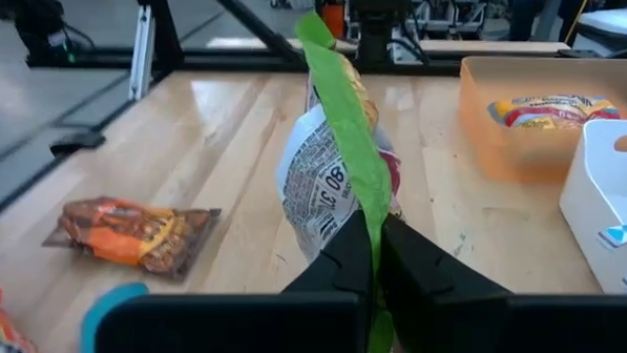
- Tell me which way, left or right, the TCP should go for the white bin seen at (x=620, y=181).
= right
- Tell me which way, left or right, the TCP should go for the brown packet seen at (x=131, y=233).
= left
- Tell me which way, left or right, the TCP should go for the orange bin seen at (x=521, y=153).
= right
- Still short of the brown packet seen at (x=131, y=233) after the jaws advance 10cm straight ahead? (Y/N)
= Y
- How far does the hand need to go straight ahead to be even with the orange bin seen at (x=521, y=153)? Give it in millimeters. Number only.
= 217
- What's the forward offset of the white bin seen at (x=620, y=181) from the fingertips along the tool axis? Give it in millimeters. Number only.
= 195
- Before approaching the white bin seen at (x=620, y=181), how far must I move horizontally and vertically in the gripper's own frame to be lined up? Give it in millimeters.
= right by 253; down by 69
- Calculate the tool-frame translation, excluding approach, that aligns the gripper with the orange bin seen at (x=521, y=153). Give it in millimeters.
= right by 167; down by 50
